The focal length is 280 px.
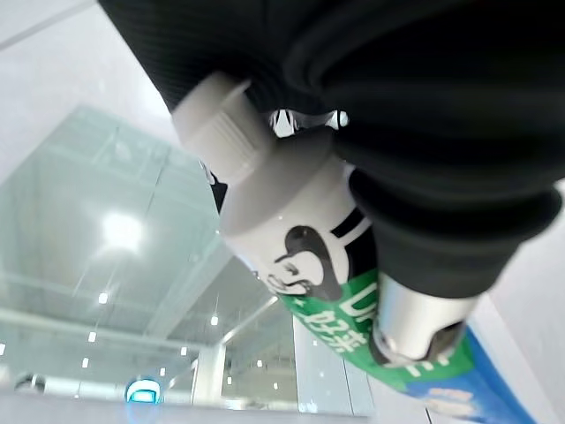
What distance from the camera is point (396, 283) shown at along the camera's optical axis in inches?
2.88

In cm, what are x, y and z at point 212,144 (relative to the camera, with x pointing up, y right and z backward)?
(2.1, -1.9, -6.8)

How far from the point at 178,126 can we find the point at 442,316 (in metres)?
0.085

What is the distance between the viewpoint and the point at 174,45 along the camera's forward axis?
61 millimetres

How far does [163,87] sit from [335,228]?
5.9 centimetres

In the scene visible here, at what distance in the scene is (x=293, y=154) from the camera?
0.074 meters

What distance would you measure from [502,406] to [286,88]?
156 mm

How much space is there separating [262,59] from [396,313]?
77mm

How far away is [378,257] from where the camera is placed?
7.5 cm

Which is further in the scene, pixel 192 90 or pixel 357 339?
pixel 357 339

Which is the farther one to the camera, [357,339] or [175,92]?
[357,339]

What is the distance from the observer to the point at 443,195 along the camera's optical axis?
0.050 meters

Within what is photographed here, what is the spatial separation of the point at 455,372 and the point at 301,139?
0.106 meters

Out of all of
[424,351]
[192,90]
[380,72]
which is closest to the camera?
[380,72]

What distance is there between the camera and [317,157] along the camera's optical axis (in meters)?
0.071

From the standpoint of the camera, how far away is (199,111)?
64mm

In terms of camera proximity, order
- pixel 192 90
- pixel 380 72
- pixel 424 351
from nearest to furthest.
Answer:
pixel 380 72
pixel 192 90
pixel 424 351

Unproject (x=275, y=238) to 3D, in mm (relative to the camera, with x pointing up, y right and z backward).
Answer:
(-3, -4, -80)

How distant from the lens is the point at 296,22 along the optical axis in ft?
0.162

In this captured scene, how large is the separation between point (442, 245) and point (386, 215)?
0.013 meters

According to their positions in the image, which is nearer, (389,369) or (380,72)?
(380,72)

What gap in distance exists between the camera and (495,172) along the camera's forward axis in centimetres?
4.6

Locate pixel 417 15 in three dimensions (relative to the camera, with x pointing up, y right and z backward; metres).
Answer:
(0.035, 0.021, -0.044)
